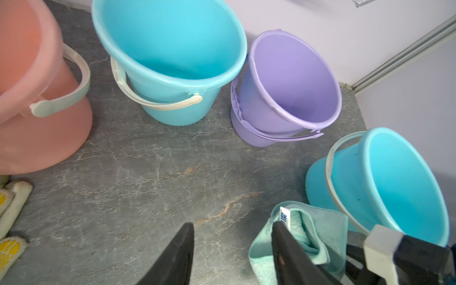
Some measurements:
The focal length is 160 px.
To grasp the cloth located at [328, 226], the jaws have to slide right.
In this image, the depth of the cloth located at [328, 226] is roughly 0.230 m.
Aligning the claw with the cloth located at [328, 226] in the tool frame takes 0.141 m to the right and 0.119 m down.
